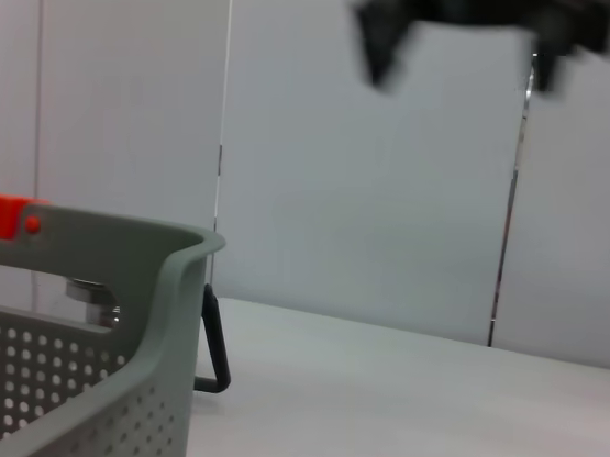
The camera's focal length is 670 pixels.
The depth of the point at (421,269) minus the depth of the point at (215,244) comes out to 58 centimetres.
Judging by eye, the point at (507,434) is 59 centimetres from the camera.
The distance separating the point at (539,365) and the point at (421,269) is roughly 18 centimetres.
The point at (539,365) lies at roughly 78 centimetres from the camera.
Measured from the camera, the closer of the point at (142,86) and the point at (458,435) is the point at (458,435).
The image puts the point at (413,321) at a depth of 89 centimetres.
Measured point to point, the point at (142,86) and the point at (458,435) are 62 centimetres apart.
